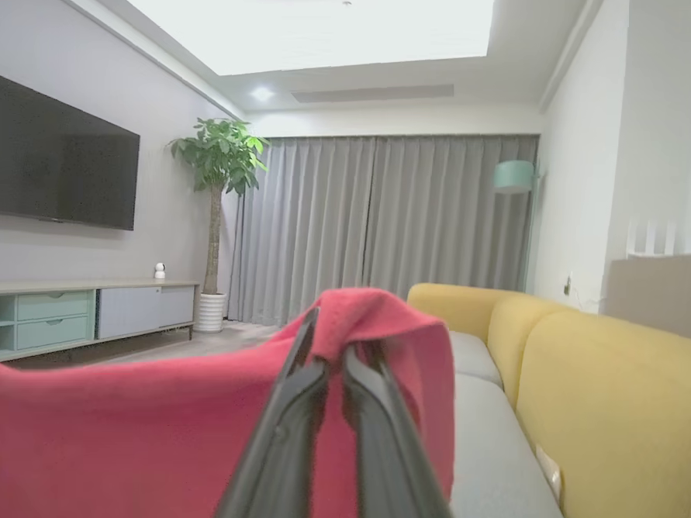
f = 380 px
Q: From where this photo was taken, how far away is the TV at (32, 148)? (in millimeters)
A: About 2078 millimeters from the camera.
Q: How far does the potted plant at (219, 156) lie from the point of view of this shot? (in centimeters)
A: 335.7 centimeters or so.
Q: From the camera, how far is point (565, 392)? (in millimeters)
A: Its depth is about 919 millimeters.
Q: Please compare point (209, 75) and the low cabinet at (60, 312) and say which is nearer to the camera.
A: the low cabinet at (60, 312)
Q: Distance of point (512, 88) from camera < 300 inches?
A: Yes.
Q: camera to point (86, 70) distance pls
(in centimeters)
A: 244.0 centimeters, roughly.
